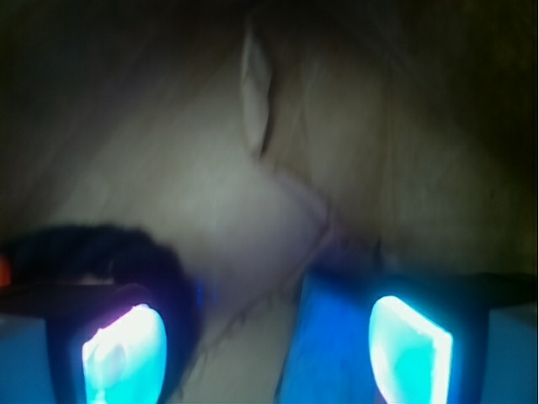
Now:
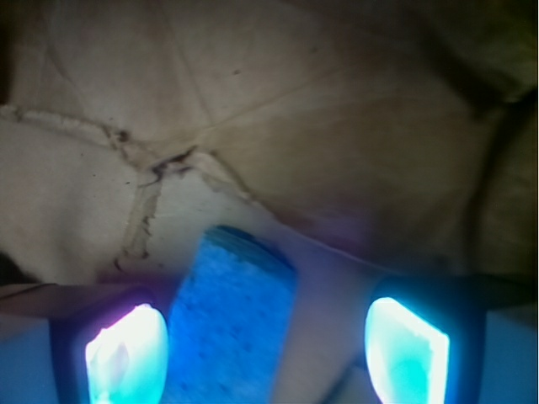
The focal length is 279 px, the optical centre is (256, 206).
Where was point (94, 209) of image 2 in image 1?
[271, 249]
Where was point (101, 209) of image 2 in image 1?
[277, 252]
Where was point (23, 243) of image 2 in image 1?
[195, 249]
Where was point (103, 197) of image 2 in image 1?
[283, 243]
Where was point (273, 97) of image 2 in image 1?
[455, 223]
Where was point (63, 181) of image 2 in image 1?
[256, 216]
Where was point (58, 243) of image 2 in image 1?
[227, 262]
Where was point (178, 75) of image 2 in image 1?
[391, 175]
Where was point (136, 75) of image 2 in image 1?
[360, 163]
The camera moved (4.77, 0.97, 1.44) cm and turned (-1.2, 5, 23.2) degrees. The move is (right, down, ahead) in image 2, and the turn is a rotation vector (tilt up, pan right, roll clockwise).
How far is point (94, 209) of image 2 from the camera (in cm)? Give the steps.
In image 1: (271, 249)
Lens distortion: small
With the camera's turn undone = (271, 249) rotated by (1.2, -5, -23.2) degrees = (262, 239)
Shift in x = 262 - 94 = 168 px
Pixels from centre = 262 - 256 = 6 px
Depth = (focal length * move right - pixels from centre * move ahead) / shift = (279 * 4.77 - 6 * 1.44) / 168 = (1330.83 - 8.64) / 168 = 1322.19 / 168 = 7.9 cm
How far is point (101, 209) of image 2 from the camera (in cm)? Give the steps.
In image 1: (277, 252)
Lens distortion: small
With the camera's turn undone = (277, 252) rotated by (1.2, -5, -23.2) degrees = (268, 239)
Shift in x = 268 - 101 = 167 px
Pixels from centre = 268 - 256 = 12 px
Depth = (focal length * move right - pixels from centre * move ahead) / shift = (279 * 4.77 - 12 * 1.44) / 167 = (1330.83 - 17.28) / 167 = 1313.55 / 167 = 7.9 cm
